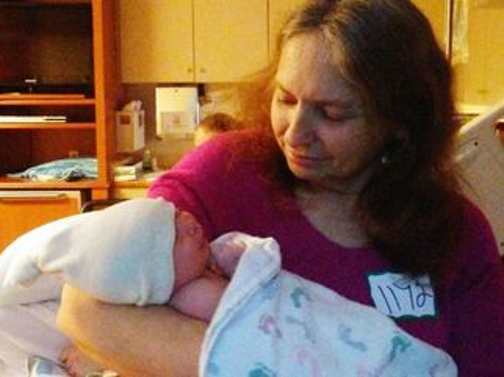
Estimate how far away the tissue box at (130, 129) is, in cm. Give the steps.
Endpoints: (130, 111), (130, 152)
Physical size ≈ 23.4 cm
Size in the image = 152 − 111 = 41 px
Focal length ≈ 640 px
Depth = focal length × physical size ÷ size in the image = 640 × 23.4 ÷ 41 = 365.3 cm
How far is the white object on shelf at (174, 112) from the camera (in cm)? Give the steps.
Endpoints: (177, 86), (177, 139)
Physical size ≈ 30.5 cm
Size in the image = 139 − 86 = 53 px
Depth = focal length × physical size ÷ size in the image = 640 × 30.5 ÷ 53 = 368.3 cm
